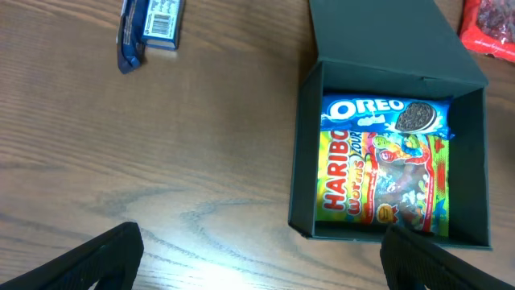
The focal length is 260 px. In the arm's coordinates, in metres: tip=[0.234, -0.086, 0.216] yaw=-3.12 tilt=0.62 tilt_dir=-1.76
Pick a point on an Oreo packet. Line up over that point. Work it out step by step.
Oreo packet: at (360, 113)
Going straight down, the gripper lands at: (230, 200)
Error right in the picture ≈ 0.146 m
Error up in the picture ≈ 0.103 m
Picture right, in the arm's axes = (cos(yaw), sin(yaw)) = (cos(-3.12), sin(-3.12)) = (-1.000, -0.022)
Picture up, in the arm's axes = (-sin(yaw), cos(yaw)) = (0.022, -1.000)
Move = error right × picture right + error up × picture up = 0.146 × (-1.000, -0.022) + 0.103 × (0.022, -1.000) = (-0.144, -0.106) m
New position = tip + move = (0.234, -0.086) + (-0.144, -0.106) = (0.090, -0.192) m
Distance to move = √((-0.144)² + (-0.106)²) = 0.179 m
Lined up already (within 0.02 m)? 0.179 ≥ 0.02, so no
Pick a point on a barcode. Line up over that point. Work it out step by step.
Barcode: at (162, 19)
Going straight down, the gripper lands at: (230, 200)
Error right in the picture ≈ -0.089 m
Error up in the picture ≈ 0.215 m
Picture right, in the arm's axes = (cos(yaw), sin(yaw)) = (cos(-3.12), sin(-3.12)) = (-1.000, -0.022)
Picture up, in the arm's axes = (-sin(yaw), cos(yaw)) = (0.022, -1.000)
Move = error right × picture right + error up × picture up = -0.089 × (-1.000, -0.022) + 0.215 × (0.022, -1.000) = (0.094, -0.213) m
New position = tip + move = (0.234, -0.086) + (0.094, -0.213) = (0.328, -0.299) m
Distance to move = √(0.094² + (-0.213)²) = 0.233 m
Lined up already (within 0.02 m)? 0.233 ≥ 0.02, so no
